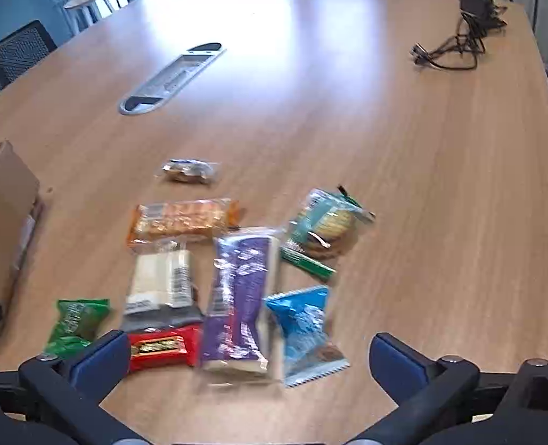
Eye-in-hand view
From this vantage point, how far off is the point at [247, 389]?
26.4 centimeters
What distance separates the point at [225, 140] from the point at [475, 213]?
29.6 centimeters
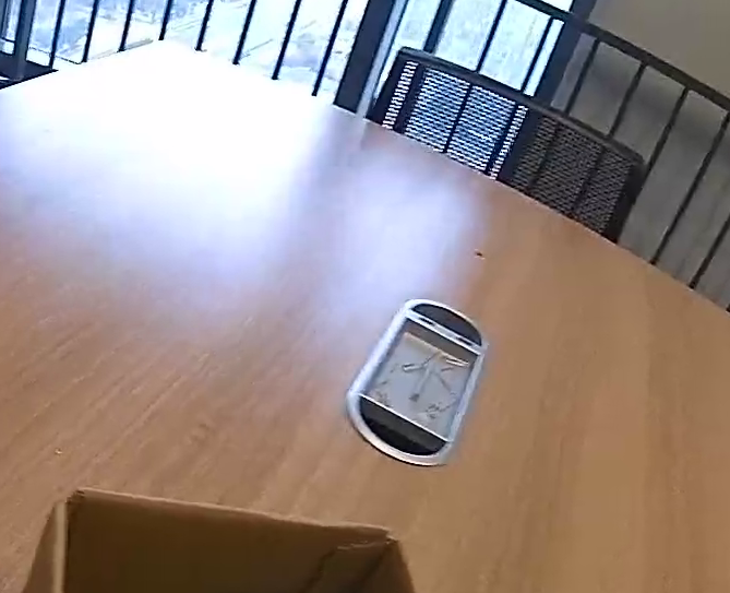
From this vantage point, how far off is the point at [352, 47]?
208.7 centimeters
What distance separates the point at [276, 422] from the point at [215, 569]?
22.1 centimeters
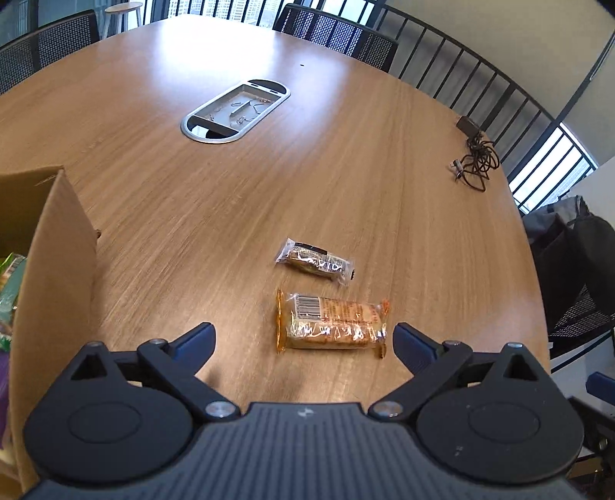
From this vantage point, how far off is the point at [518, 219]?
49.6 centimeters
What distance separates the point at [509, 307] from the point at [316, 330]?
31.1 centimeters
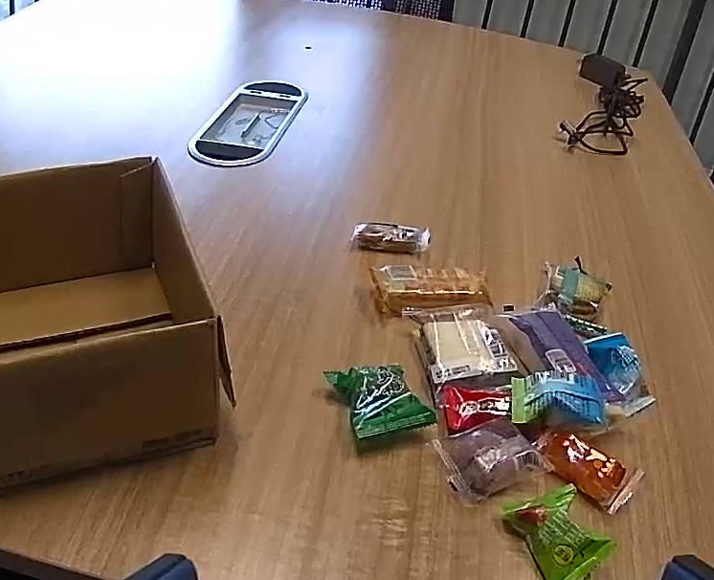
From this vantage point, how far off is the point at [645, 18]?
191.7 centimeters
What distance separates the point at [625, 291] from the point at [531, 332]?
16.7 centimeters
